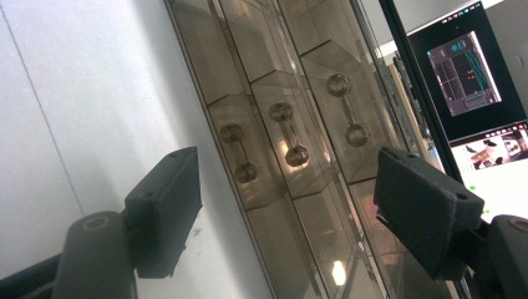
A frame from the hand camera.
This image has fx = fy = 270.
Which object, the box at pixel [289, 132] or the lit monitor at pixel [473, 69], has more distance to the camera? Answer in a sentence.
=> Checking the box at pixel [289, 132] against the lit monitor at pixel [473, 69], the farther from the camera turns out to be the lit monitor.
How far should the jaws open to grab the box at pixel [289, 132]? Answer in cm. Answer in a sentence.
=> To grasp the box at pixel [289, 132], the gripper must open about 2.7 cm.
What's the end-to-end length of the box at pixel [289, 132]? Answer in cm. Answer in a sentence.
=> From one end to the other, the box at pixel [289, 132] is roughly 6.9 cm.
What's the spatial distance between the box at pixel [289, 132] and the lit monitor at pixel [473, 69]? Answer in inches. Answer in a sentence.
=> The straight-line distance between the box at pixel [289, 132] and the lit monitor at pixel [473, 69] is 62.2 in.
